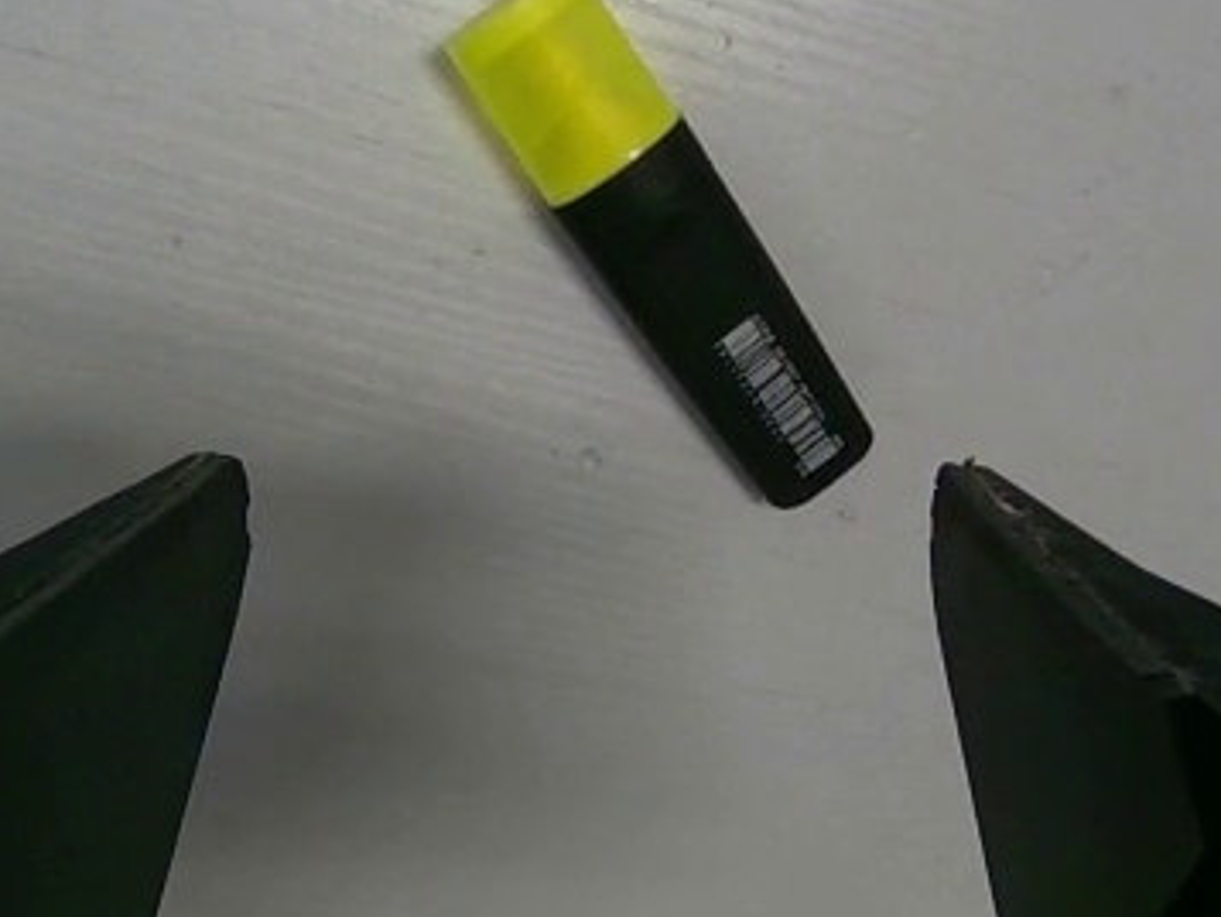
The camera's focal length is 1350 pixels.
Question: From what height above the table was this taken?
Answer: ~23.1 cm

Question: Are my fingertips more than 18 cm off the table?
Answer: no

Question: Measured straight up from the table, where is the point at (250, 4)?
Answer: ~0.0 cm

